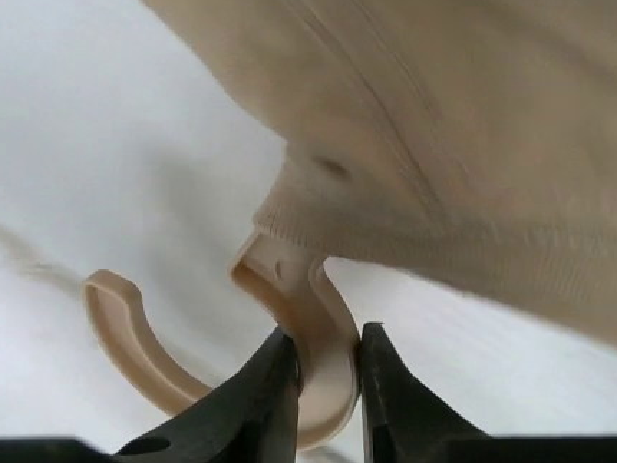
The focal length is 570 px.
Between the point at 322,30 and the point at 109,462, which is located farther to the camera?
the point at 322,30

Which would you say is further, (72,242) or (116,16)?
(72,242)

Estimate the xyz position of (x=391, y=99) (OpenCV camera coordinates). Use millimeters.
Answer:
(20, -31, 136)

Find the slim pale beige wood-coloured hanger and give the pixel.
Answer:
(314, 330)

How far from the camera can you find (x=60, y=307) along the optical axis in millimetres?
241

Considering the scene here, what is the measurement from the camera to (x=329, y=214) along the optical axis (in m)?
0.14

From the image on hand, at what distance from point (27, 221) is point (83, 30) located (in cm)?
8.6

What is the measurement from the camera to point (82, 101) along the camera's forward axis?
18.3 cm

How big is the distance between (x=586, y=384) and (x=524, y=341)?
2.4 cm

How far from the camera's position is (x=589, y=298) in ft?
0.47

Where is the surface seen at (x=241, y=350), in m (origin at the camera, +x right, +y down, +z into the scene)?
(-0.025, 0.045, 0.213)

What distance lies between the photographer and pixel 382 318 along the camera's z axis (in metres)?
0.18

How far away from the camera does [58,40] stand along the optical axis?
0.576ft

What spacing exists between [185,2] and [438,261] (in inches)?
3.67

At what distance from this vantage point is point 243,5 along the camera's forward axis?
0.14 m

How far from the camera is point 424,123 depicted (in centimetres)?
13.7

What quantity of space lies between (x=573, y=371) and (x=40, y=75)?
0.19 metres
